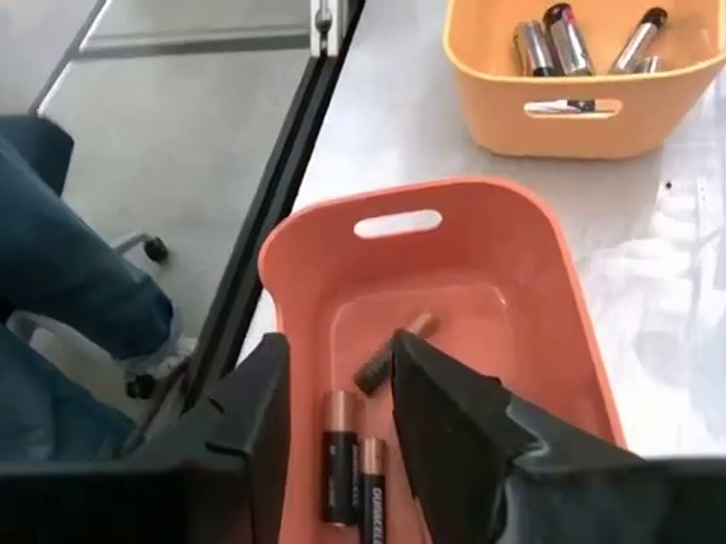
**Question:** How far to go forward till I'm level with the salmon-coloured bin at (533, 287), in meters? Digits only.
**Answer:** 0.073

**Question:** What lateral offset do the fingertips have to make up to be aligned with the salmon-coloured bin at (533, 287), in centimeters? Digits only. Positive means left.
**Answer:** -7.4

